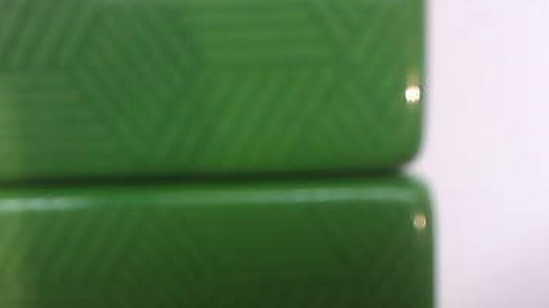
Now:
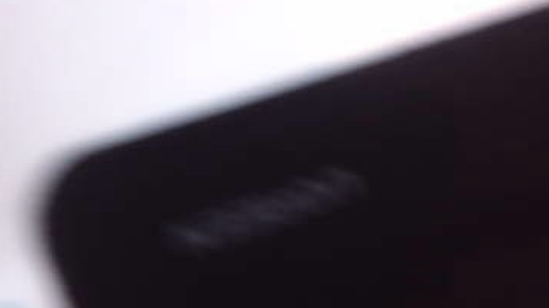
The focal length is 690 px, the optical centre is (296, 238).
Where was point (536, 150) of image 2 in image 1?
out of view
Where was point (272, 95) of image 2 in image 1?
out of view
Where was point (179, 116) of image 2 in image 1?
out of view
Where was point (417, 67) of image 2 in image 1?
out of view
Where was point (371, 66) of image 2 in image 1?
out of view
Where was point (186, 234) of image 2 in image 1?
out of view
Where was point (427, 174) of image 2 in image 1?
out of view
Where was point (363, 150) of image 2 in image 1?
out of view
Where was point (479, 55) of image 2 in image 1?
out of view
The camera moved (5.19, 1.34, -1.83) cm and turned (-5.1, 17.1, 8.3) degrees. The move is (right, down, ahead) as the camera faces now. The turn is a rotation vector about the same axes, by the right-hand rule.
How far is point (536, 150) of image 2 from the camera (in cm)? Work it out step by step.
In image 1: out of view, so can't triangulate
Estimated depth ≈ 14.9 cm
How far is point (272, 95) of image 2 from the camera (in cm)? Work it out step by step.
In image 1: out of view, so can't triangulate
Estimated depth ≈ 13.1 cm
